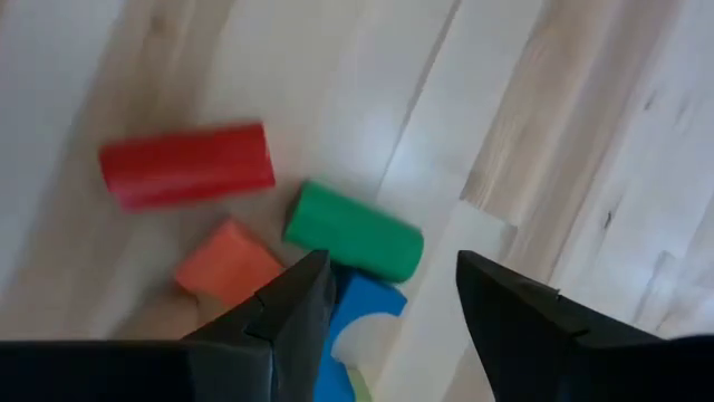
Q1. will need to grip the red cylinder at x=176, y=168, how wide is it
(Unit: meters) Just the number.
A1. 0.027

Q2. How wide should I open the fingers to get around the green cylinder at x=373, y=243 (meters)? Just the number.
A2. 0.027

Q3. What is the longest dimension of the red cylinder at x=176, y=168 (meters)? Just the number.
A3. 0.059

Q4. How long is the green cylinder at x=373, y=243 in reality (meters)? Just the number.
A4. 0.062

